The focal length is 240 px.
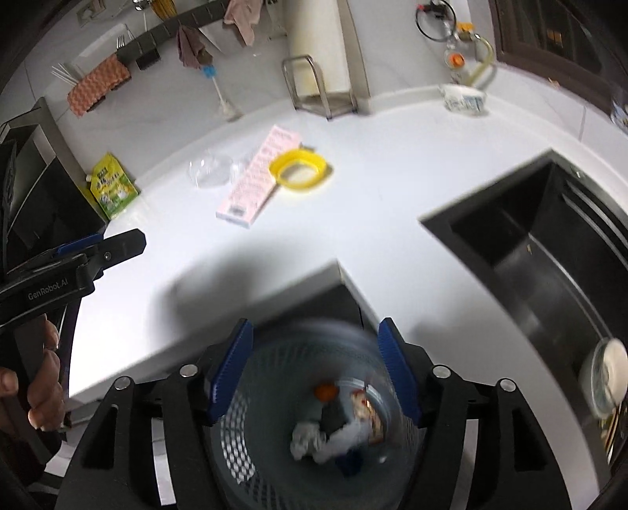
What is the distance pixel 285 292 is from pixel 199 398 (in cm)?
16.7

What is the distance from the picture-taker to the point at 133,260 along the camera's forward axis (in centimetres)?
33.7

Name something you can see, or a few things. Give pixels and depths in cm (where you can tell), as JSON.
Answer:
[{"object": "printed wrapper", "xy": [367, 412], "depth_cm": 36.1}, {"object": "black sink", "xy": [550, 275]}, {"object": "mesh waste bin", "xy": [251, 451]}]

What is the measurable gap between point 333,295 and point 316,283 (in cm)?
4.4

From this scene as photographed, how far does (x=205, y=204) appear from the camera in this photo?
1.204 ft

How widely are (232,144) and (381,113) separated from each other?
14.72 inches

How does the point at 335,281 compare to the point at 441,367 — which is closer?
the point at 441,367

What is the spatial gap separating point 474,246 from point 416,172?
0.141 metres

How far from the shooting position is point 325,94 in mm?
427

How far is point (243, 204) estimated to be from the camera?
0.307 meters

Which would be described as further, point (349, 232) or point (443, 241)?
point (349, 232)

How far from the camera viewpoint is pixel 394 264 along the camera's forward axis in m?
0.210

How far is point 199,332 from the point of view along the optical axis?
220mm

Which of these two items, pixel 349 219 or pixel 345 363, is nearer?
pixel 349 219

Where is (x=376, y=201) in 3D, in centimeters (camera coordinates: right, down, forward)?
(7.1, -7.6, 26.7)

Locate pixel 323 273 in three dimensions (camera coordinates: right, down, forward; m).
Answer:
(0.008, 0.006, 0.234)

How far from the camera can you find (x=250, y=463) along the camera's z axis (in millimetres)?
248

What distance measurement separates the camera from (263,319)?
247 mm
